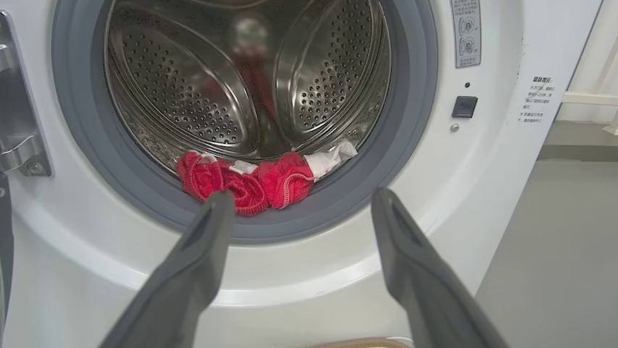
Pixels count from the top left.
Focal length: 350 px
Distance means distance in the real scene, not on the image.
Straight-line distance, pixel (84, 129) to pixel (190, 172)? Around 128 millimetres
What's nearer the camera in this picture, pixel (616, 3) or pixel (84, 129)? Pixel (84, 129)
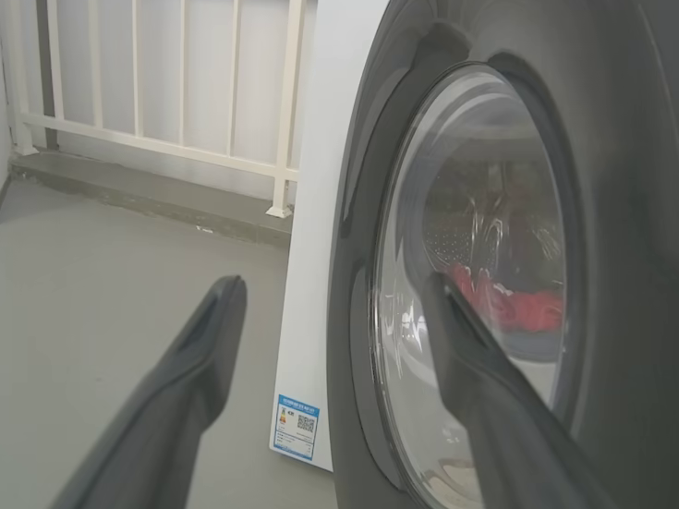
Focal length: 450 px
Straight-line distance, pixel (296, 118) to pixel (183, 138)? Around 441 millimetres
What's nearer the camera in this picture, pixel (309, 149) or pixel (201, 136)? Pixel (309, 149)
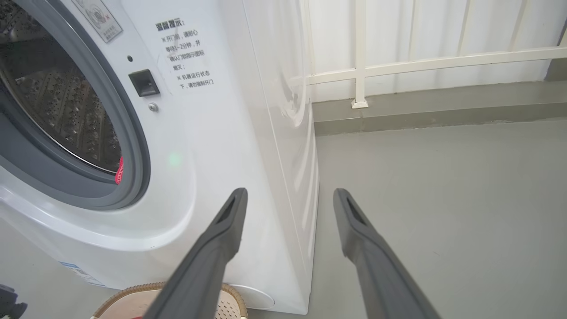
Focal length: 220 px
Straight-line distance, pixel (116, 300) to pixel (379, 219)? Around 636 millimetres
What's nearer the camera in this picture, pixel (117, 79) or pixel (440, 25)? Pixel (117, 79)
